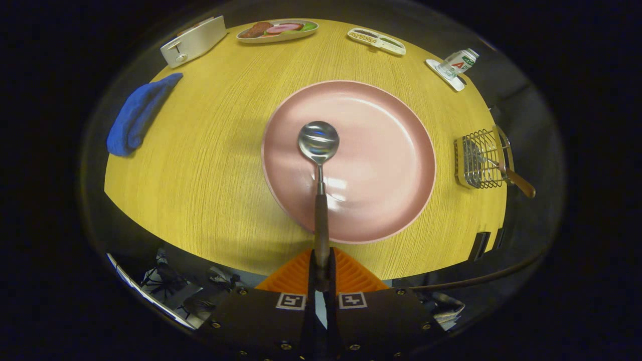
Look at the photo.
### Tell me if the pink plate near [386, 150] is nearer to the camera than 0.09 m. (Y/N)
N.

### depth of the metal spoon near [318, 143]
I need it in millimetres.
~164 mm.

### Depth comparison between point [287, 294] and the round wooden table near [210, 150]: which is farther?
The round wooden table near [210, 150].

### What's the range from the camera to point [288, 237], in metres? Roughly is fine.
~0.16 m.

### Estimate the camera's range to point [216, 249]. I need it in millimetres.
~144 mm.

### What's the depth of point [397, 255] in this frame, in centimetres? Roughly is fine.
~19 cm.

